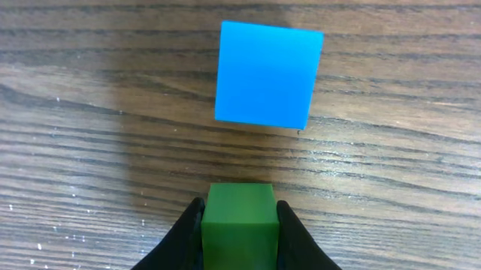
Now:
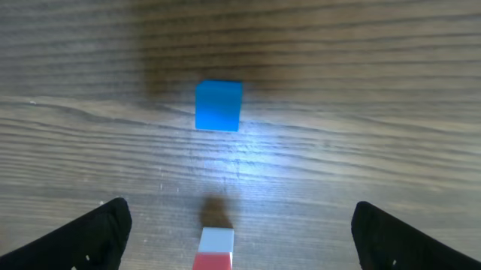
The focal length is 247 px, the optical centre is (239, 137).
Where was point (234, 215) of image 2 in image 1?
out of view
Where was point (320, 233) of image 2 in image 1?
out of view
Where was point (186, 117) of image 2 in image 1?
[193, 102]
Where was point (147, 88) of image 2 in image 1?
[123, 44]
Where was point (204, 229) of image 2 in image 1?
out of view
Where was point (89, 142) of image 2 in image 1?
[13, 141]
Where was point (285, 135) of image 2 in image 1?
[368, 142]
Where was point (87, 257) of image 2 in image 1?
on the gripper
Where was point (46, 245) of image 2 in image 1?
on the gripper
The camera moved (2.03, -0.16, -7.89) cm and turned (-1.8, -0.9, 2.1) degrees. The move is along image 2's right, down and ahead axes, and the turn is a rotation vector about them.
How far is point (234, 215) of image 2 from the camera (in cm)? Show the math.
Match in image 1: out of view, so can't triangulate
Depth: about 19.9 cm
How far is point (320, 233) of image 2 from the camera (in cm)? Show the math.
Match in image 1: out of view, so can't triangulate
Depth: about 20.4 cm
